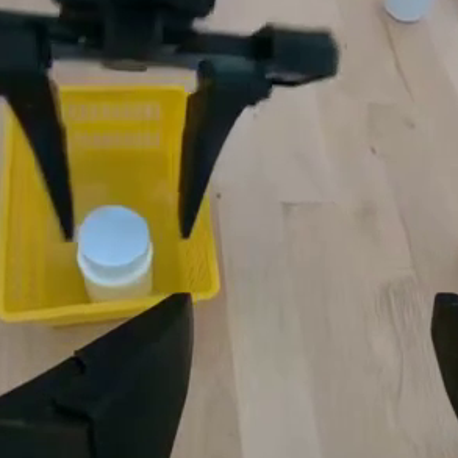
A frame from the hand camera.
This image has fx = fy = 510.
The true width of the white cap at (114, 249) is 1.4 in.
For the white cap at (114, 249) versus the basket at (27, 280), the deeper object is the basket.
